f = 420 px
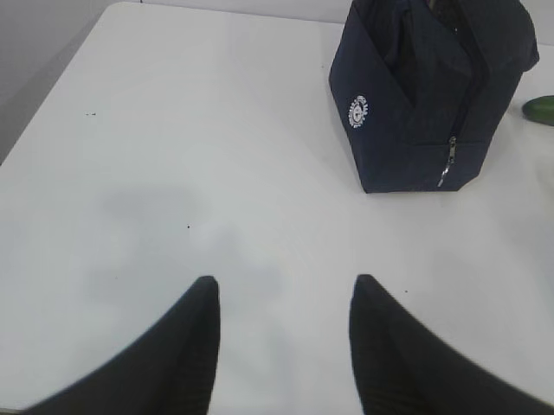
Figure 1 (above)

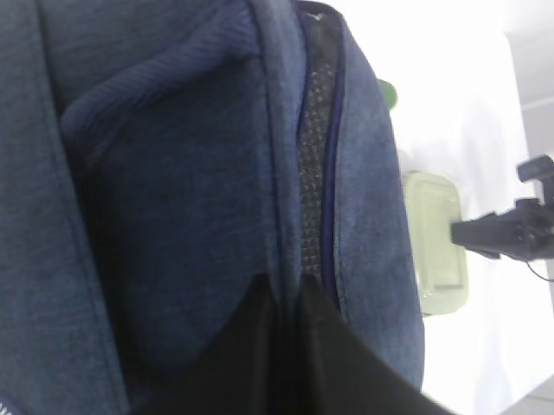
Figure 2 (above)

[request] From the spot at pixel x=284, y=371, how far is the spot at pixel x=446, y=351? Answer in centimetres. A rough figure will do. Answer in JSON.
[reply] {"estimate_cm": 44}
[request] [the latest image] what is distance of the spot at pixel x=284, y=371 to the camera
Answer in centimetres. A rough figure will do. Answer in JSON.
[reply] {"estimate_cm": 9}
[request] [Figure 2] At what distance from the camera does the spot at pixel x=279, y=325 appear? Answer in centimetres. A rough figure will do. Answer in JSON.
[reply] {"estimate_cm": 10}
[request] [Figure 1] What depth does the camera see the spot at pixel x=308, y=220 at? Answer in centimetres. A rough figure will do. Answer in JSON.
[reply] {"estimate_cm": 40}
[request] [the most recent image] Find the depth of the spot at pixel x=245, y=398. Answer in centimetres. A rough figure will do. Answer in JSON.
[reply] {"estimate_cm": 6}
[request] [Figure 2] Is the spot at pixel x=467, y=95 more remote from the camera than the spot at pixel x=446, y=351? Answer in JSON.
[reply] {"estimate": true}
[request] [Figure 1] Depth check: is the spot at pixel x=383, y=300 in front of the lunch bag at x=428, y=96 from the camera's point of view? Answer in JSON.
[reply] {"estimate": true}
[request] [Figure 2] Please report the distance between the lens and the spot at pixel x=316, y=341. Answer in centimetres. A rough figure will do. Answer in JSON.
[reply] {"estimate_cm": 8}
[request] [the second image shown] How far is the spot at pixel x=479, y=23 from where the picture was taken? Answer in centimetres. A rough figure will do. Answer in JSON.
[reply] {"estimate_cm": 67}
